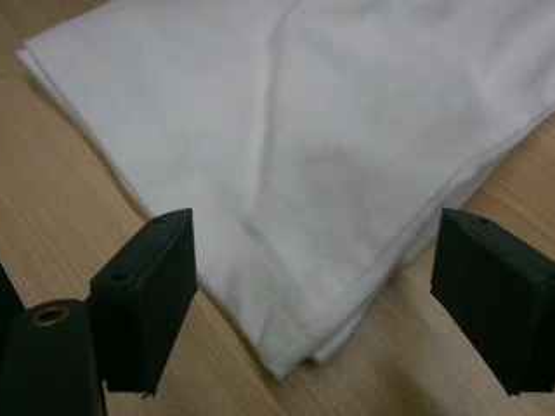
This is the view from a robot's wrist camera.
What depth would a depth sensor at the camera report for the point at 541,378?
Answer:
2.6 inches.
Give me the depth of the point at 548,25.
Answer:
5.7 inches.
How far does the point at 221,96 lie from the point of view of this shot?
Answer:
5.7 inches.
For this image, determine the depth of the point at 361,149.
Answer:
5.1 inches.
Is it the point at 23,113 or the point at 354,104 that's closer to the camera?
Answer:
The point at 354,104.
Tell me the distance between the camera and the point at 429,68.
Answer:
5.5 inches.
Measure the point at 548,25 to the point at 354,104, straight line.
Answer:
3.4 inches.
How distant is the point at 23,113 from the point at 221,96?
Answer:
3.4 inches.
